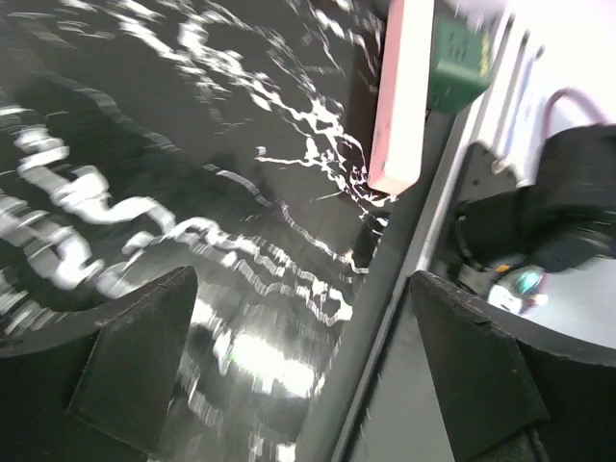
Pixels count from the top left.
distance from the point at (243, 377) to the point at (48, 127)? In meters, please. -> Around 0.196 metres.
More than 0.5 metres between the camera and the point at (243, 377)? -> No.
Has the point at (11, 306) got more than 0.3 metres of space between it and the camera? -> No.
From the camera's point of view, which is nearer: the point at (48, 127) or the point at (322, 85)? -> The point at (48, 127).
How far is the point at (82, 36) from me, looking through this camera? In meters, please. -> Around 0.243 metres.
